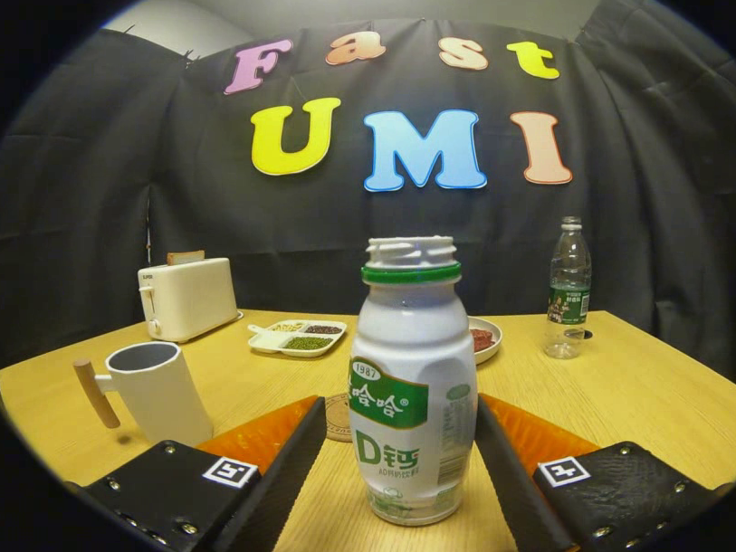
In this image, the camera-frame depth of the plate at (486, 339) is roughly 407mm.
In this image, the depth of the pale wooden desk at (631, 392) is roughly 205mm.
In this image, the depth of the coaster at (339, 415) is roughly 254mm.
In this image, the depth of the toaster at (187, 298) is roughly 502mm.
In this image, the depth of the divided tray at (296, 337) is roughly 472mm.
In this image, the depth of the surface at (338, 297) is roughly 824mm.
